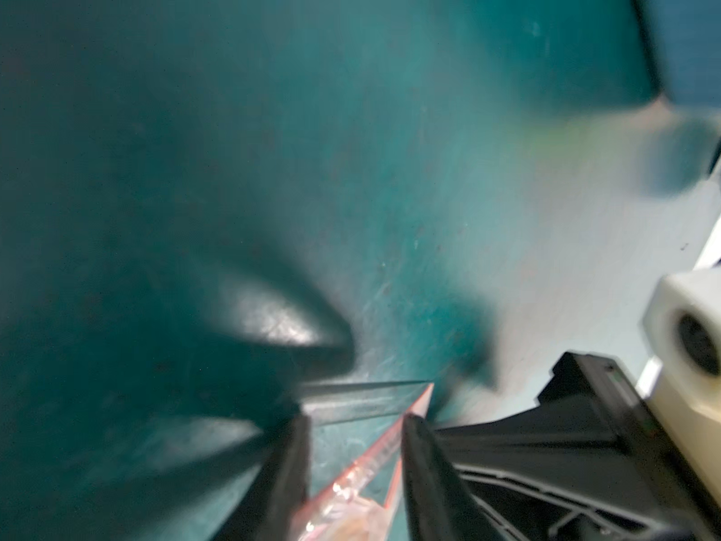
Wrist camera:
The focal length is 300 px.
which farther the surface at <173, 414> vs the surface at <347, 381>: The surface at <347, 381>
real distance the surface at <114, 285> to the surface at <327, 266>: 4.5 cm
the surface at <117, 91> to the surface at <613, 109> dist: 20.4 cm
deeper of the surface at <327, 266> and the surface at <613, 109>: The surface at <613, 109>
the surface at <27, 185> distance from viewpoint: 4.5 cm
